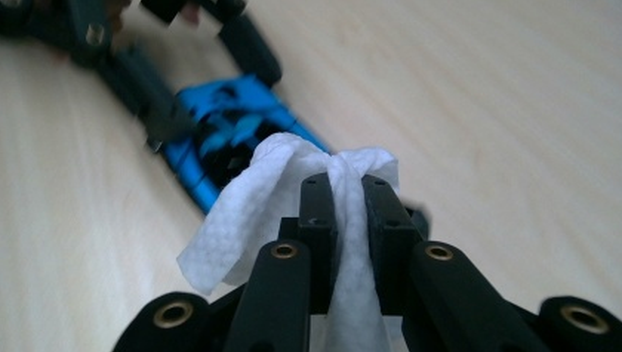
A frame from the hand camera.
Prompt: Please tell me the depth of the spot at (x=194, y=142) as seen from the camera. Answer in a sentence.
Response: From the look of it, the spot at (x=194, y=142) is 14.7 cm from the camera.

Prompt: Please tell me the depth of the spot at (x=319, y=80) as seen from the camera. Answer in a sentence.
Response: From the look of it, the spot at (x=319, y=80) is 21.4 cm from the camera.

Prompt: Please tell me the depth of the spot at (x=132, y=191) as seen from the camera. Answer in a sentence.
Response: From the look of it, the spot at (x=132, y=191) is 15.8 cm from the camera.

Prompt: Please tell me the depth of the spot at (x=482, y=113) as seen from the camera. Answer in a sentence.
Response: From the look of it, the spot at (x=482, y=113) is 21.1 cm from the camera.

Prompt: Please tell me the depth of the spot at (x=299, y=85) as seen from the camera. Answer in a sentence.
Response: From the look of it, the spot at (x=299, y=85) is 21.0 cm from the camera.

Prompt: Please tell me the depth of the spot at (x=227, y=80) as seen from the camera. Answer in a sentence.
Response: From the look of it, the spot at (x=227, y=80) is 17.5 cm from the camera.

